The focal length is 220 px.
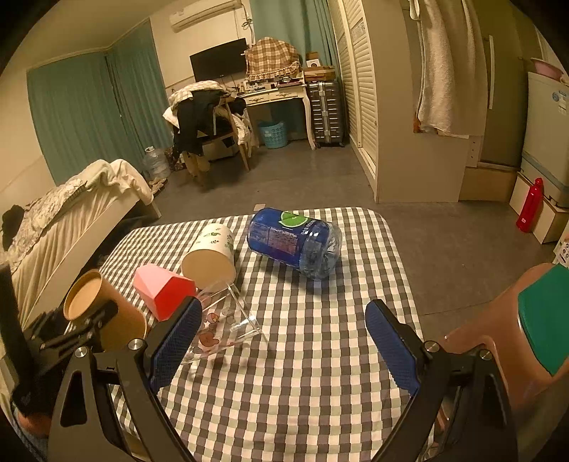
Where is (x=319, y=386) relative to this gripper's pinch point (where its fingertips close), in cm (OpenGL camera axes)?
(3.1, -10.1, -4.0)

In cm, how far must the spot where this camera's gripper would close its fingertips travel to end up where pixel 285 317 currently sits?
12.1

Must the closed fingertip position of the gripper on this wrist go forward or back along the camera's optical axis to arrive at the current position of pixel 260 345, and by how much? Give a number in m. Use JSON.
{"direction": "forward", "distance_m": 0.085}

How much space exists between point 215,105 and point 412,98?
1.275 metres

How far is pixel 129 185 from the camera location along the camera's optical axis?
4.102ft

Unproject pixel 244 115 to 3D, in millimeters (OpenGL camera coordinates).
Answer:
(-414, 1288, -2000)

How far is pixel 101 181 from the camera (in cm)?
100.6

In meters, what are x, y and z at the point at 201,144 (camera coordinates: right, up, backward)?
(-0.680, 0.774, -1.579)

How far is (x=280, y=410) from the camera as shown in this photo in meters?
0.156

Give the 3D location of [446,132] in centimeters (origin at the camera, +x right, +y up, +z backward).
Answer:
(85.0, 56.1, -81.1)

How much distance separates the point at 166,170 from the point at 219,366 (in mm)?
2794

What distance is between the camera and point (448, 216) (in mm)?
1040

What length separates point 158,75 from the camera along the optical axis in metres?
2.043

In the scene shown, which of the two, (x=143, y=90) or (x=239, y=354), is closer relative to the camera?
(x=239, y=354)

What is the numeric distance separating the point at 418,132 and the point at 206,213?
57.88 inches

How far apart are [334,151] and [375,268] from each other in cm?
203.1

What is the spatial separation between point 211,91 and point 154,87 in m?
1.885

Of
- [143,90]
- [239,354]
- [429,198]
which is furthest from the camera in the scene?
[143,90]

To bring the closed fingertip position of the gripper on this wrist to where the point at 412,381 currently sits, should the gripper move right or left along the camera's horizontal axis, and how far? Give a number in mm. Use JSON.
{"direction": "right", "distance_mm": 44}

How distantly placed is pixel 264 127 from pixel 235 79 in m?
0.746

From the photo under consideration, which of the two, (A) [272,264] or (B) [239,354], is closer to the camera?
(B) [239,354]

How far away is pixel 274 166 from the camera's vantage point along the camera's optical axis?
6.433ft

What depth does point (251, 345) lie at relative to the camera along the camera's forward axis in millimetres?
216

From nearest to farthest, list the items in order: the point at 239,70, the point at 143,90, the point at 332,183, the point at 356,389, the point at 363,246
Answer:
the point at 356,389 → the point at 363,246 → the point at 332,183 → the point at 239,70 → the point at 143,90

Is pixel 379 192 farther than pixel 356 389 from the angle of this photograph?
Yes

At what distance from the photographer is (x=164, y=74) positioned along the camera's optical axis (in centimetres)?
203.6

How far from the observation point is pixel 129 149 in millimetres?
2680
